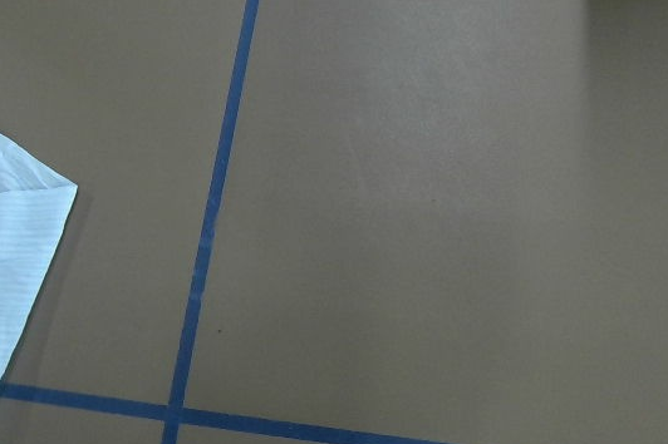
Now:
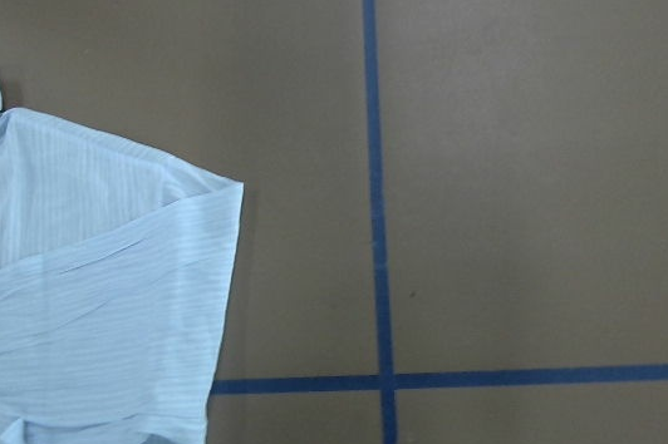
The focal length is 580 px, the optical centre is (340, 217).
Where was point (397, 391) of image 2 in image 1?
[181, 426]
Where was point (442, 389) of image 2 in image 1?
[226, 431]
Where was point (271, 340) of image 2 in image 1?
[70, 352]
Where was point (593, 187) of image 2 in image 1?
[416, 256]
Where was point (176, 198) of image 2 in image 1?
[6, 189]
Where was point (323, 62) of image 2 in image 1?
[187, 77]
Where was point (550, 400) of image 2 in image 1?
out of view
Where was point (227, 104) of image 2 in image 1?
[82, 101]
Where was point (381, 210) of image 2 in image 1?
[209, 239]
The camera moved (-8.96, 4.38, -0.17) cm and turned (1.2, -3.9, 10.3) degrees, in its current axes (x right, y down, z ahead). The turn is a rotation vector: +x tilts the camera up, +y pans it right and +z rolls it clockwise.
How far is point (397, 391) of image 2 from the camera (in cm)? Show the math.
In image 1: (181, 426)
Lens distortion: small
Without the rotation = (181, 426) rotated by (-1.2, 3.9, -10.3) degrees = (262, 458)
Disparity in x = 262 - 397 = -135 px
Pixels from centre = 262 - 340 = -78 px
Depth = (focal length · move right - pixels from centre · move ahead) / disparity = (580 · (-8.96) - (-78) · (-0.17)) / (-135) = (-5196.8 - 13.26) / (-135) = -5210.06 / (-135) = 38.6 cm
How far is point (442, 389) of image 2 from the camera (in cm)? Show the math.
In image 1: (226, 431)
Lens distortion: small
Without the rotation = (226, 431) rotated by (-1.2, 3.9, -10.3) degrees = (307, 456)
Disparity in x = 307 - 442 = -135 px
Pixels from centre = 307 - 340 = -33 px
Depth = (focal length · move right - pixels from centre · move ahead) / disparity = (580 · (-8.96) - (-33) · (-0.17)) / (-135) = (-5196.8 - 5.61) / (-135) = -5202.41 / (-135) = 38.5 cm
